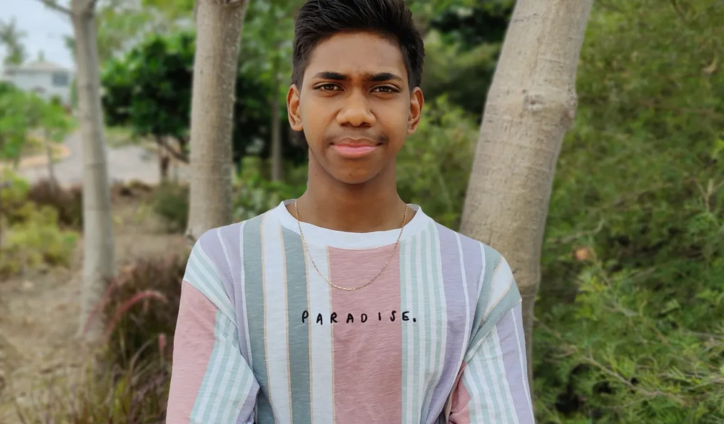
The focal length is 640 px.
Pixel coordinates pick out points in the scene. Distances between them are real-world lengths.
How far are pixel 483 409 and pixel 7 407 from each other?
2.71 m

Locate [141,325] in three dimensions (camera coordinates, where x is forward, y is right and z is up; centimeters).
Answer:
(362, -125, -64)

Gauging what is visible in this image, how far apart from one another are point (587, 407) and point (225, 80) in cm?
191

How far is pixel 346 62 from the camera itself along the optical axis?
134cm

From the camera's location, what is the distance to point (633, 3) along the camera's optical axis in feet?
9.04

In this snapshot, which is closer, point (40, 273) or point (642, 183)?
point (642, 183)

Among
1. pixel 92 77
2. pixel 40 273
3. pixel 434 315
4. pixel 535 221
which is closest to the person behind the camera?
pixel 434 315

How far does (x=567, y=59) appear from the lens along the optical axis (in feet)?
6.49

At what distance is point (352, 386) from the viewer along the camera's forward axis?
139 cm

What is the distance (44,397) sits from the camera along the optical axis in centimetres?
356

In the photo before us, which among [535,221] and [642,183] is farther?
[642,183]

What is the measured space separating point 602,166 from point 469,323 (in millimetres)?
1794

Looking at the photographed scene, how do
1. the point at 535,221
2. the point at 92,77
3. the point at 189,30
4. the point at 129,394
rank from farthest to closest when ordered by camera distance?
1. the point at 189,30
2. the point at 92,77
3. the point at 129,394
4. the point at 535,221

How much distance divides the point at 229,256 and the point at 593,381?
1.37 metres

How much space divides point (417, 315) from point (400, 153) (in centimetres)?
270

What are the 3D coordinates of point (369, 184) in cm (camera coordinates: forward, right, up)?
(142, 2, 6)

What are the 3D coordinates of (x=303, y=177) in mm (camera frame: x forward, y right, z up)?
(7055, -644, 382)

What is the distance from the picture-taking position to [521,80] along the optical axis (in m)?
1.99

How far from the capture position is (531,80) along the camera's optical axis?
1971 mm

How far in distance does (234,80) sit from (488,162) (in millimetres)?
1076

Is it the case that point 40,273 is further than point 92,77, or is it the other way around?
point 40,273

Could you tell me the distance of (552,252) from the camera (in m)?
2.97

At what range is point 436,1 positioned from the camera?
5.95 meters
